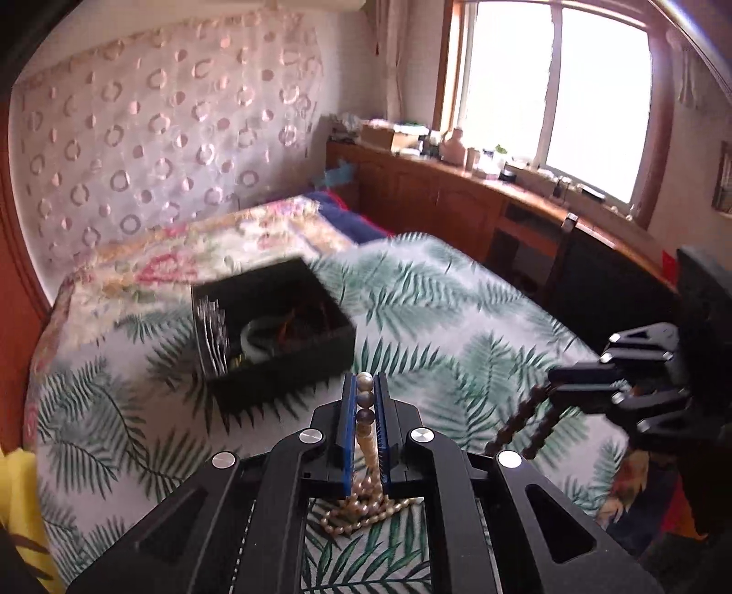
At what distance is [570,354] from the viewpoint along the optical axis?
0.296 metres

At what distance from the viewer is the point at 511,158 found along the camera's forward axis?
1.393 meters

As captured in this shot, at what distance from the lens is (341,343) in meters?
0.231

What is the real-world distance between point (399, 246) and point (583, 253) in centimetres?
52.9

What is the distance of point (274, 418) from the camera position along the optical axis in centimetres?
21.8

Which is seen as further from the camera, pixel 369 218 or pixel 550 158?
pixel 369 218

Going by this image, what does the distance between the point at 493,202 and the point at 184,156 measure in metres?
1.907

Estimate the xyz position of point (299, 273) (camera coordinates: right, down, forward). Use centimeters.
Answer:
(-7.4, -4.3, 30.7)

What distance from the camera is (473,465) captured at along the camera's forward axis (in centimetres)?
7.2

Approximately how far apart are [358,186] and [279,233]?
0.996 metres

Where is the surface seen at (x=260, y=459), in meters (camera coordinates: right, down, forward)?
(-0.032, 0.045, 0.073)

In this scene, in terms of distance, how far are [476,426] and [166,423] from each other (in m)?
0.282

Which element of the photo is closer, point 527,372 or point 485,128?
point 527,372

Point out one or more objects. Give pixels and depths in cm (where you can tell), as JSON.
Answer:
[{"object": "wooden sideboard", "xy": [458, 201], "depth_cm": 134.2}, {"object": "pale green bangle", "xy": [259, 338]}]

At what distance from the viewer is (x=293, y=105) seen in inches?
63.04

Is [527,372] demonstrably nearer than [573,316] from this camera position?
Yes

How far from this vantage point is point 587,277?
22.86 inches

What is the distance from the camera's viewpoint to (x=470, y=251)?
55.05 inches
